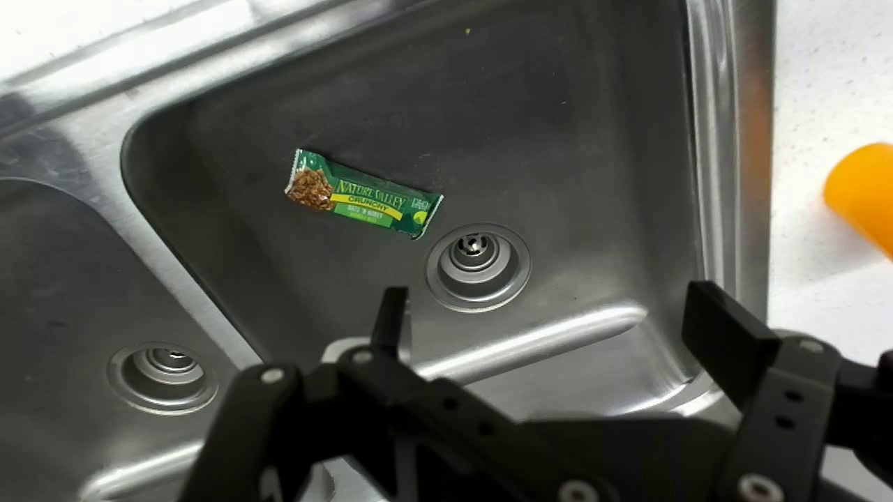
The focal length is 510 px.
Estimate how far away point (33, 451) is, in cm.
59.4
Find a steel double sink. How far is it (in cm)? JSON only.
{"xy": [177, 279], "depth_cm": 35.6}
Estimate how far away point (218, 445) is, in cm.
8.7
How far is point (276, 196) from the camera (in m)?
0.47
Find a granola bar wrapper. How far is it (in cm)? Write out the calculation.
Pixel: (363, 196)
Edge pixels: (291, 172), (431, 219)
Span in the image = sqrt((431 - 291)^2 + (219 - 172)^2) = 148 px
Real span: about 13.0 cm
Distance = focal length * real span / span in the image = 510 * 13.0 / 148 = 44.8 cm
